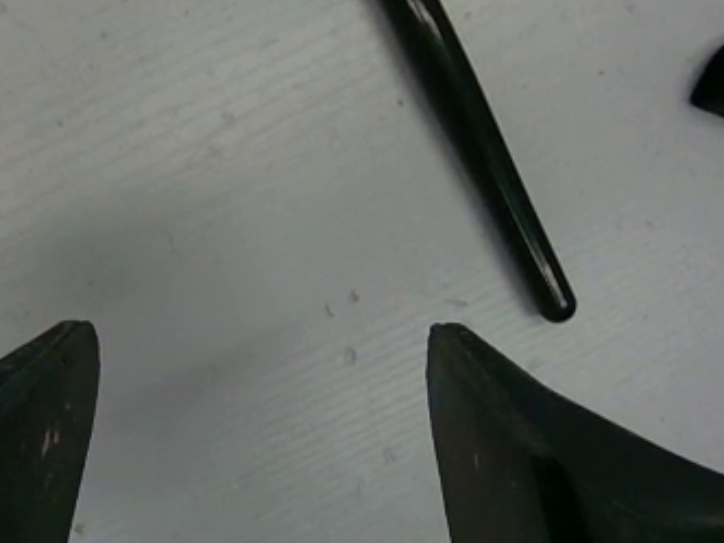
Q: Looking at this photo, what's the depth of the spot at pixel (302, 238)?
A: approx. 22.8 centimetres
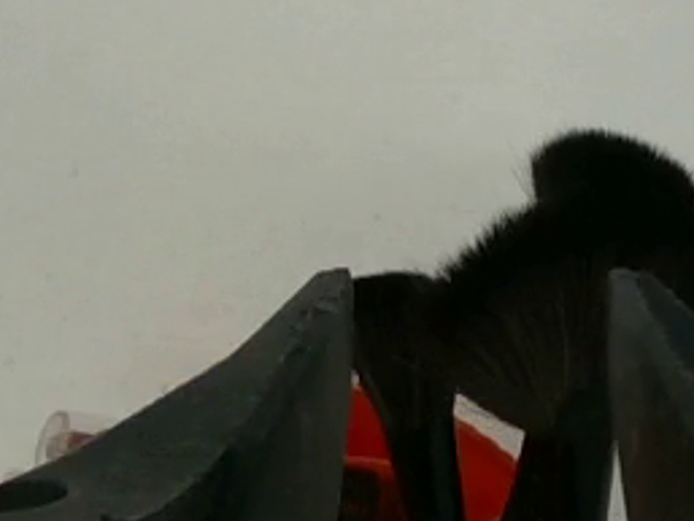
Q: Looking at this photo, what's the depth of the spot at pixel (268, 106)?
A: approx. 40.7 centimetres
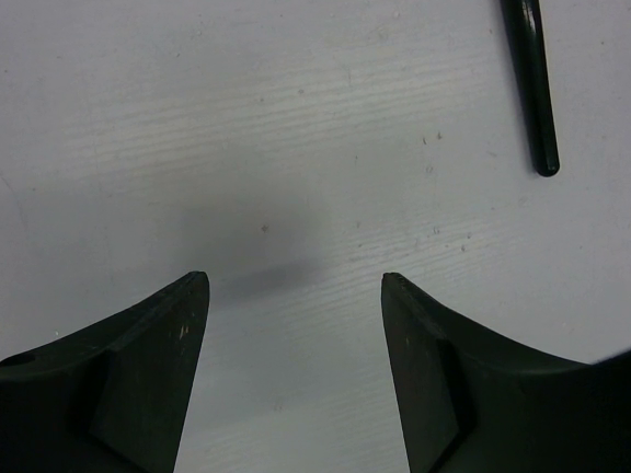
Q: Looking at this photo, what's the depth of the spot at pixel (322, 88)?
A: approx. 19.2 centimetres
